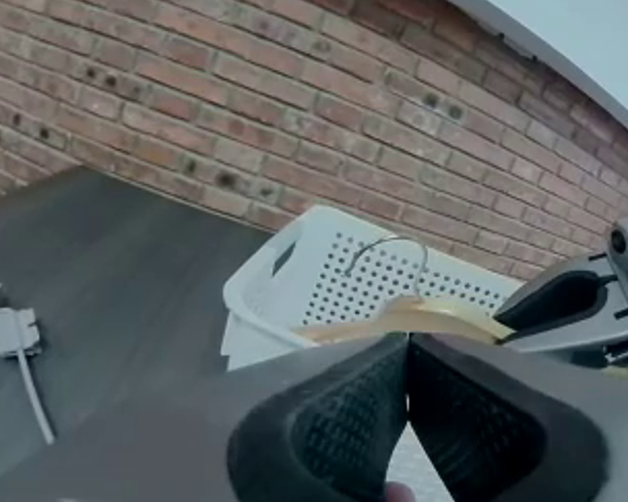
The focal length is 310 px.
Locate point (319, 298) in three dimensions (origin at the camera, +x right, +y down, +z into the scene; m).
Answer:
(0.006, 0.067, 0.456)

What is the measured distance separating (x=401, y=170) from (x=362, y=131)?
14.0cm

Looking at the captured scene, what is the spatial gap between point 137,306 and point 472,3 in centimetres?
81.8

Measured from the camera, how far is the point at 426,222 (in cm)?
79.0

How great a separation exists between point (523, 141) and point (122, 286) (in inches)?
37.03

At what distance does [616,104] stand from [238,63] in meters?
0.983

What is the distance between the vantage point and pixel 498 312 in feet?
0.726

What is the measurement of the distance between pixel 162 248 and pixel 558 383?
0.613 m

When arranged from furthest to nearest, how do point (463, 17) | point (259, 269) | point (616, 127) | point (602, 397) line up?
point (616, 127), point (463, 17), point (259, 269), point (602, 397)

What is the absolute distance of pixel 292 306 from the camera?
441mm

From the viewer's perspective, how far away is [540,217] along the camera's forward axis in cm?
79.0

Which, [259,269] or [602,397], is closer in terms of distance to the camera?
[602,397]

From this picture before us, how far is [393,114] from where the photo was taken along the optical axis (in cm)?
66.3

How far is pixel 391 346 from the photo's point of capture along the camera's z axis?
4.21 inches

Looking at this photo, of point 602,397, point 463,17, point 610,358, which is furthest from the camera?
point 463,17

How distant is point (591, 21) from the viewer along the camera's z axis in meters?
0.410

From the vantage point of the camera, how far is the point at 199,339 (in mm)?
435

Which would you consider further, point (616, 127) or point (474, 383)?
point (616, 127)

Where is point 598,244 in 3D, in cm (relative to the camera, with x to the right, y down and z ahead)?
(101.6, 3.0, 84.7)

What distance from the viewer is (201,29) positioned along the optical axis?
23.09 inches

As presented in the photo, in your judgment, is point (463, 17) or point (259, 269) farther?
point (463, 17)

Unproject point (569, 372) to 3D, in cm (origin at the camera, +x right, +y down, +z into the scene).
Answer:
(6.4, 3.6, 6.5)

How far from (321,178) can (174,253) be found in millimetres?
356
